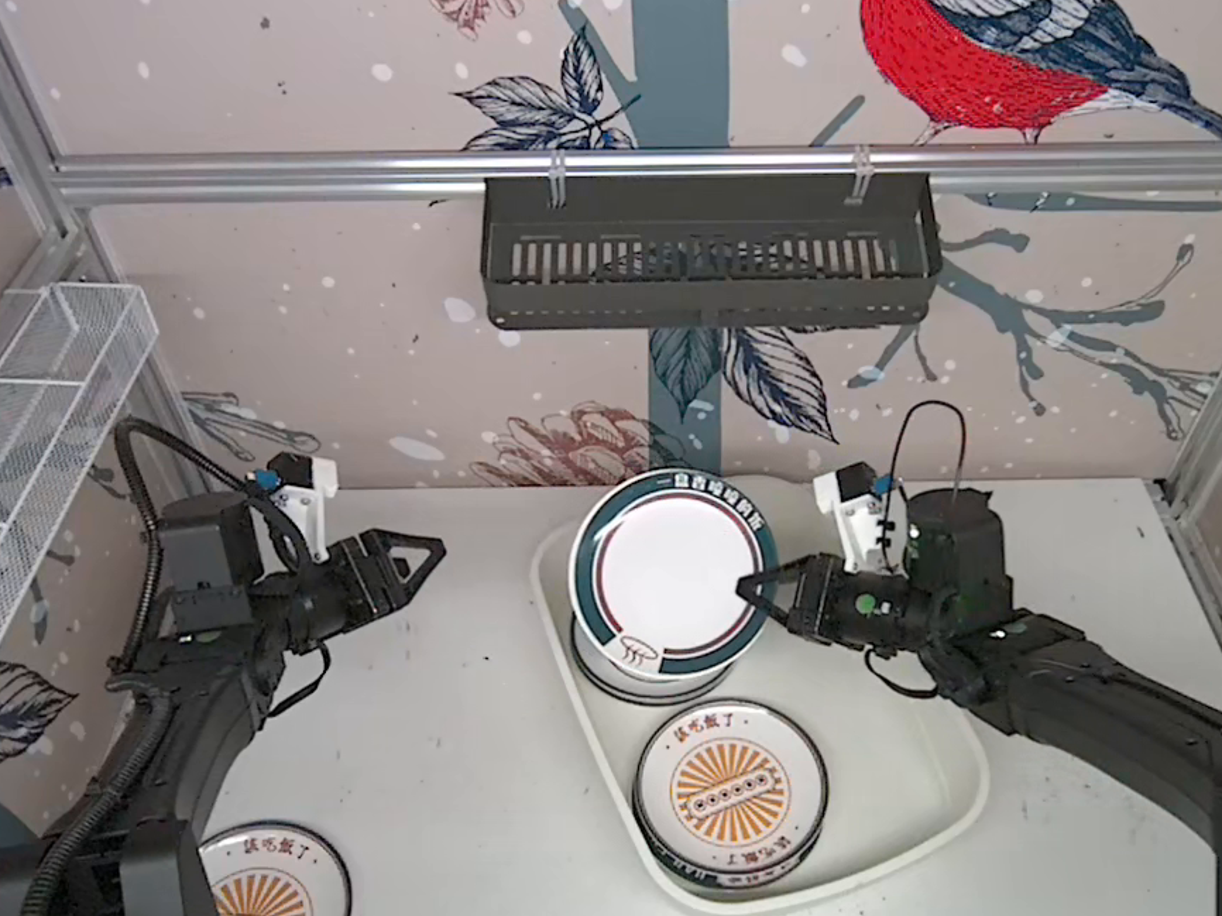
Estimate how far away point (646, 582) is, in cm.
88.6
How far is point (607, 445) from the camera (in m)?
1.231
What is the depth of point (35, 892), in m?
0.431
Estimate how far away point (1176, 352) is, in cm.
112.4
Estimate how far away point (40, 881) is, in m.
0.436
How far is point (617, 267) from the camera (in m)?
1.070
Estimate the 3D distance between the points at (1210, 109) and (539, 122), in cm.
60.9
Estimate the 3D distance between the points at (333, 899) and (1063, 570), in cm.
85.1
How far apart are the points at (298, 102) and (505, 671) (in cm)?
57.3
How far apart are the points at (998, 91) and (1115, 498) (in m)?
0.514
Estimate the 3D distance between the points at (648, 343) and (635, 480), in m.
0.297
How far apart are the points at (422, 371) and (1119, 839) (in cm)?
85.3
